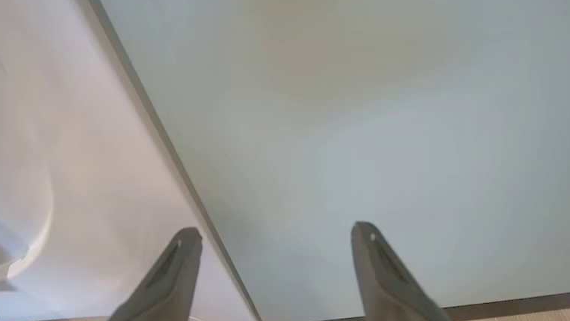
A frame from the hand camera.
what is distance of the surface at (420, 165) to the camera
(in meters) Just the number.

0.280

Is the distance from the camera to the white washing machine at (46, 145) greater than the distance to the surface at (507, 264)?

No.

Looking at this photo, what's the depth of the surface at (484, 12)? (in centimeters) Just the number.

21.2

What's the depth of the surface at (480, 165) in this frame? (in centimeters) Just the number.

28.1

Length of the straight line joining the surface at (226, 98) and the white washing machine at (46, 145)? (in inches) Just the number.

5.5

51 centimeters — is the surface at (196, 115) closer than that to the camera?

Yes.

